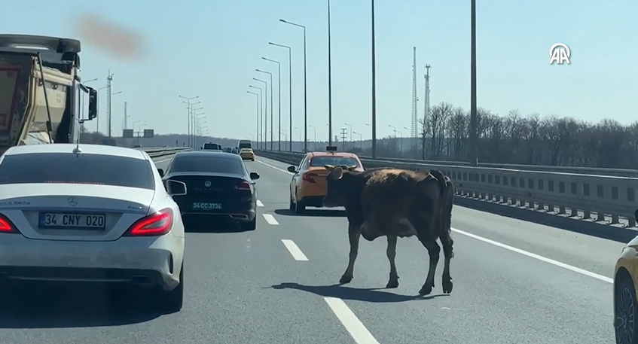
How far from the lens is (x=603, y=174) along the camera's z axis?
38.6m

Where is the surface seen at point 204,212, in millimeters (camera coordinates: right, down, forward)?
(-2059, 731, 16328)

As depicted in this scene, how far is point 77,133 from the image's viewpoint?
19.4 metres

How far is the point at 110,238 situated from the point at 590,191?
12947 mm

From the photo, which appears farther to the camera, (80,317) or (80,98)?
(80,98)

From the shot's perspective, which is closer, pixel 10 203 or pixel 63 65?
pixel 10 203

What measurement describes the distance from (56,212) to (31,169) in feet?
3.45

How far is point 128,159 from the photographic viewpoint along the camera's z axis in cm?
902

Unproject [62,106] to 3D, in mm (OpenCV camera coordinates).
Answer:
(-5229, -1334, 18484)

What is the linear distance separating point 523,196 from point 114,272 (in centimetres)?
1621

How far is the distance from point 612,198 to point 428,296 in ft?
29.9

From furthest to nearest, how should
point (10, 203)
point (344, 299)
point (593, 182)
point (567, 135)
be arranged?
point (567, 135)
point (593, 182)
point (344, 299)
point (10, 203)

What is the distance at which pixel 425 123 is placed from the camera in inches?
3039

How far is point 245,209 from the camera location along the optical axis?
16.5 m

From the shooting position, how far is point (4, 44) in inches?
789

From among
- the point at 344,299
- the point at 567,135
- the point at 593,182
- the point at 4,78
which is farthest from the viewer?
the point at 567,135

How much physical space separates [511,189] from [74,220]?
17.2 metres

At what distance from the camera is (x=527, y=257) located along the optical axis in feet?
43.5

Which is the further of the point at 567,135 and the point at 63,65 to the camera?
the point at 567,135

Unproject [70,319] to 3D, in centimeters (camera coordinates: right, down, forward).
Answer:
(-215, 128, 787)

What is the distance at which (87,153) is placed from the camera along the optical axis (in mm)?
8922

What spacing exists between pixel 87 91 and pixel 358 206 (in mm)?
12483

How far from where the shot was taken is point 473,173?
1089 inches
